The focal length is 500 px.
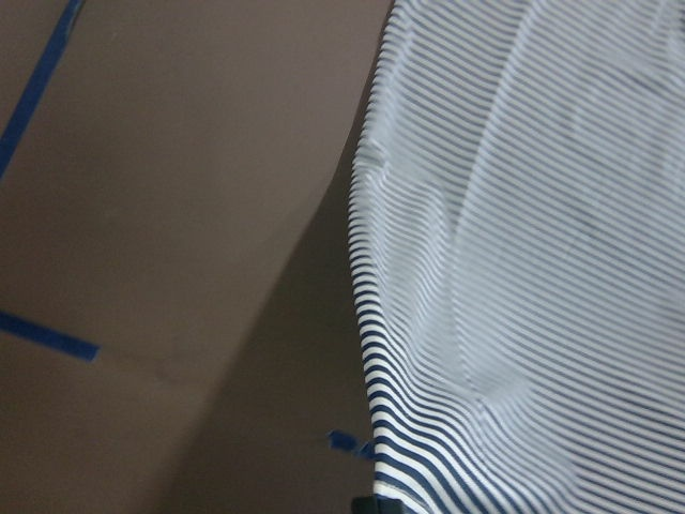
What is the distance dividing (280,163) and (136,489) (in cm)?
21.6

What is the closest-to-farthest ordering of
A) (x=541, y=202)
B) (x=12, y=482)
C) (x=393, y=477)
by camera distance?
(x=393, y=477) < (x=12, y=482) < (x=541, y=202)

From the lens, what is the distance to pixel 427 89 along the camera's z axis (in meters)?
0.34

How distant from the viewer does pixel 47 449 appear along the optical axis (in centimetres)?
28.6

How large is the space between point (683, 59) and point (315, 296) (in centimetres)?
33.1

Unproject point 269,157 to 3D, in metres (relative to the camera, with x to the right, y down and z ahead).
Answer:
(-0.047, -0.065, 0.317)

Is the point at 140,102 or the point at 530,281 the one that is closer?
the point at 140,102

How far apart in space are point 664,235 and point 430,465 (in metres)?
0.28

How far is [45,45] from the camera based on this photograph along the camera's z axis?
11.71 inches

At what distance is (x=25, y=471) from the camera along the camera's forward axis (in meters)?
0.28

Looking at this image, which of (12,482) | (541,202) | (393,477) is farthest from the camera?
(541,202)

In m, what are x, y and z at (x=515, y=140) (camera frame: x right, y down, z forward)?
(0.120, -0.083, 0.346)

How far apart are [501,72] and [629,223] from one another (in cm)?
14.2

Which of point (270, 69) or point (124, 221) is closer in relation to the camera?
point (124, 221)

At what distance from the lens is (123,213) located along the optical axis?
0.30m

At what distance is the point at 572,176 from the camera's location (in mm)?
352

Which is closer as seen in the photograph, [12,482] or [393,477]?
[393,477]

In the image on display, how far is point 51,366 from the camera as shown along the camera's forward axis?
0.948 ft

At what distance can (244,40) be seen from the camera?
0.32 m

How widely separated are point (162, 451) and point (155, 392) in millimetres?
35

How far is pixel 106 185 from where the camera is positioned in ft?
0.98

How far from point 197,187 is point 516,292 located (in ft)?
0.71

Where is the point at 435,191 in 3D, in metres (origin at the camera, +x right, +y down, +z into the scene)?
(0.061, -0.046, 0.330)
